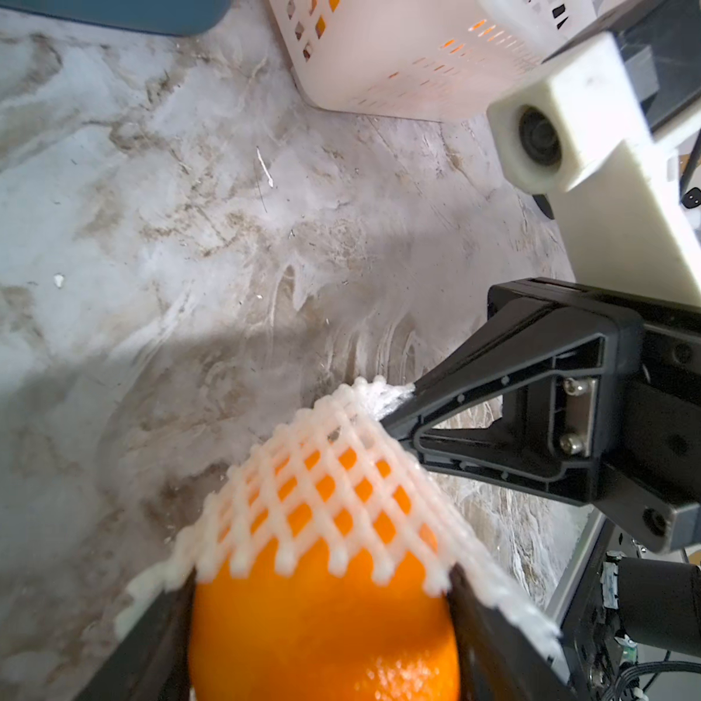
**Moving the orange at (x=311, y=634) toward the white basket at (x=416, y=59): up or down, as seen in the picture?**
up

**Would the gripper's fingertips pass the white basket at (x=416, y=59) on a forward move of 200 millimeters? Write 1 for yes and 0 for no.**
1

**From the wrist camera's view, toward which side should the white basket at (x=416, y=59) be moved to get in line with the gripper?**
left

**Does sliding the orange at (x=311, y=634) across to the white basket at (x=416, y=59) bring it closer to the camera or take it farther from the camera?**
farther

